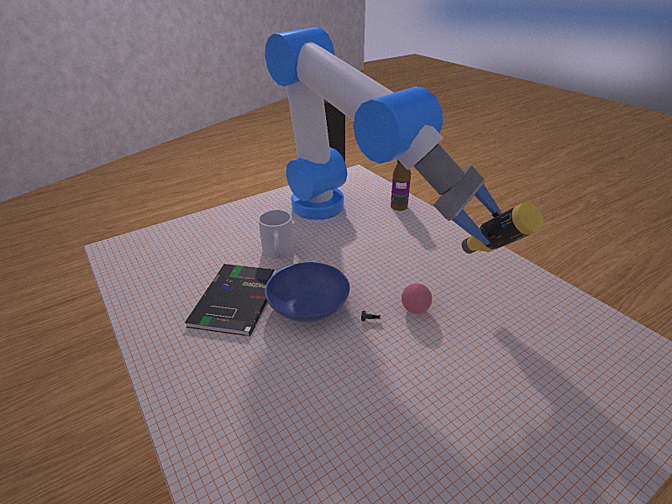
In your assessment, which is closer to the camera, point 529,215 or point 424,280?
point 529,215

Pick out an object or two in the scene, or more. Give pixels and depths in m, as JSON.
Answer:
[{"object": "bowl", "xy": [307, 291], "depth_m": 0.867}, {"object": "bottle", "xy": [506, 228], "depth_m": 0.721}, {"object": "mug", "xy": [276, 233], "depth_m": 0.913}]

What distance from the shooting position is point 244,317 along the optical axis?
79.6 centimetres

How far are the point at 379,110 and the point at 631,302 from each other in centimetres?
186.4

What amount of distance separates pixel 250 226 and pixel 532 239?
73.25 inches

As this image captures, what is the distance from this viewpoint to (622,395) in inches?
26.25

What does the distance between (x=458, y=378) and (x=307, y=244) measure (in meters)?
0.465

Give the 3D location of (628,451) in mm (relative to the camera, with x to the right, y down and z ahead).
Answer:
(400, 273, 593)

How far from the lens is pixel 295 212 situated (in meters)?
1.120

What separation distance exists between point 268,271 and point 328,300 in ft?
0.494

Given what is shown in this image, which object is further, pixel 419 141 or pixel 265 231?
pixel 265 231

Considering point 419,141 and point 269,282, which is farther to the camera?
point 269,282

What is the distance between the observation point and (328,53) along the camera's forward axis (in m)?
0.883

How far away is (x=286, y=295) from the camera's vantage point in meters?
0.854

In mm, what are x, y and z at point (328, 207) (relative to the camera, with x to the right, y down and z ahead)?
(-20, -111, 1087)

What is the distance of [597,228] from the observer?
2.491 meters

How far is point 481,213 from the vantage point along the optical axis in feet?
8.675

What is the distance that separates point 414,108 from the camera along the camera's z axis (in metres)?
0.710
